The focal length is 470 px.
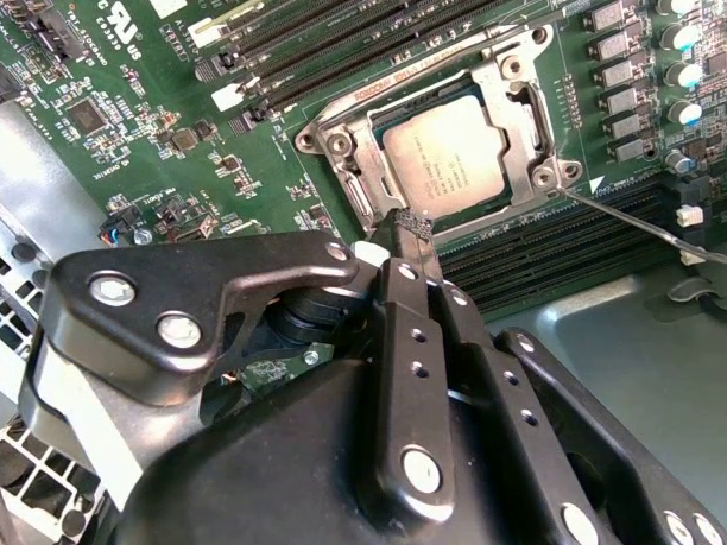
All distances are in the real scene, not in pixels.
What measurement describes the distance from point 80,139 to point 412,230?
0.140 metres

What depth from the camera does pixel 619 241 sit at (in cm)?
21.2

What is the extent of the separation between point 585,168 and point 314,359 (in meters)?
0.159

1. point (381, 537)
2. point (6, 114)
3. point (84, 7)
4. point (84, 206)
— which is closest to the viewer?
point (381, 537)

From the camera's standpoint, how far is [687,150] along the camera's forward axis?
0.188 metres

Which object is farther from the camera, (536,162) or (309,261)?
(536,162)

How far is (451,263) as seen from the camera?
0.711 feet

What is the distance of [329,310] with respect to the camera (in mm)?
110

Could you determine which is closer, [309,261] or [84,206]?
[309,261]

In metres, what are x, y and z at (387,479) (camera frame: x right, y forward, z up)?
(0.003, 0.061, -0.027)

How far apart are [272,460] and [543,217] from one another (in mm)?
175

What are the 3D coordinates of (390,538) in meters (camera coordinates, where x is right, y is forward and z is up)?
(0.003, 0.061, -0.035)

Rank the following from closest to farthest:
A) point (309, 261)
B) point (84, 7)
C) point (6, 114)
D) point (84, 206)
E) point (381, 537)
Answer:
1. point (381, 537)
2. point (309, 261)
3. point (84, 7)
4. point (6, 114)
5. point (84, 206)

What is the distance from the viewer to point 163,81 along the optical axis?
0.576ft

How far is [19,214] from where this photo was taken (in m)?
0.221

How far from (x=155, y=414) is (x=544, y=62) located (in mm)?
173

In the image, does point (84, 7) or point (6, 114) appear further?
point (6, 114)

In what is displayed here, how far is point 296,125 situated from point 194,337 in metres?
0.131

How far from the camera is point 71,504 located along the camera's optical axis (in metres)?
0.211

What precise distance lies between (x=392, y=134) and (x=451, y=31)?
41 millimetres

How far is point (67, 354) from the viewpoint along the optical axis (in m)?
0.070

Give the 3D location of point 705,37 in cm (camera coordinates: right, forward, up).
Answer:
(12.4, 16.8, 8.5)

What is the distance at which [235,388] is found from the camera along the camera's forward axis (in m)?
0.266
